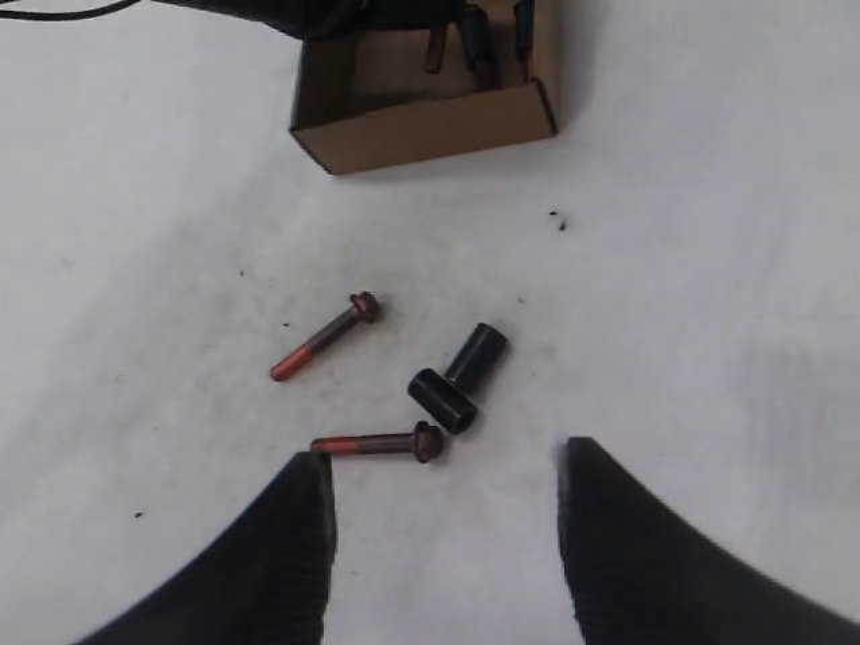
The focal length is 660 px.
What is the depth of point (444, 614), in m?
0.300
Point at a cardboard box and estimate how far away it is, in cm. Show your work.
Position in the image: (341, 128)
Endpoints: (293, 108), (558, 61)
Apparent size = √((558 − 293)² + (108 − 61)²) = 269 px
Real size ≈ 15.5 cm
Distance = focal length × real size ÷ apparent size = 660 × 15.5 ÷ 269 = 38.0 cm
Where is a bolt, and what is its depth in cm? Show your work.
Position in the image: (366, 309)
Endpoints: (271, 369), (375, 299)
Apparent size = √((375 − 271)² + (369 − 299)²) = 125 px
Real size ≈ 7.3 cm
Distance = focal length × real size ÷ apparent size = 660 × 7.3 ÷ 125 = 38.5 cm
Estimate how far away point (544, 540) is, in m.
0.297
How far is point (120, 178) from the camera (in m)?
0.483
